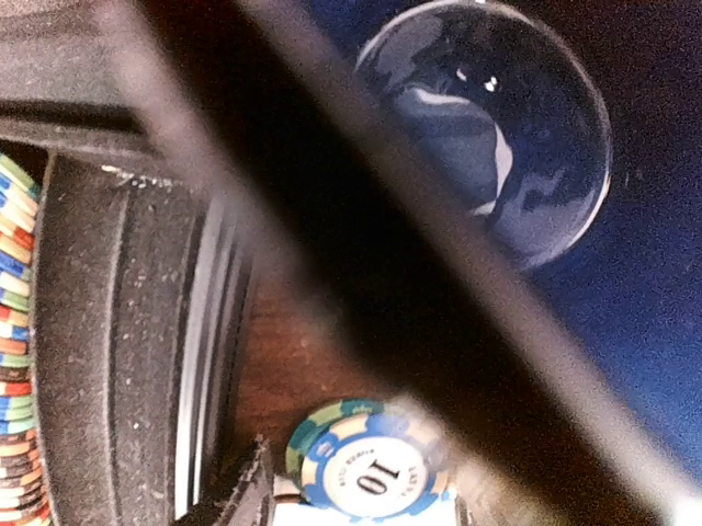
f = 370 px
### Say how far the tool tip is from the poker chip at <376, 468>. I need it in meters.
0.005

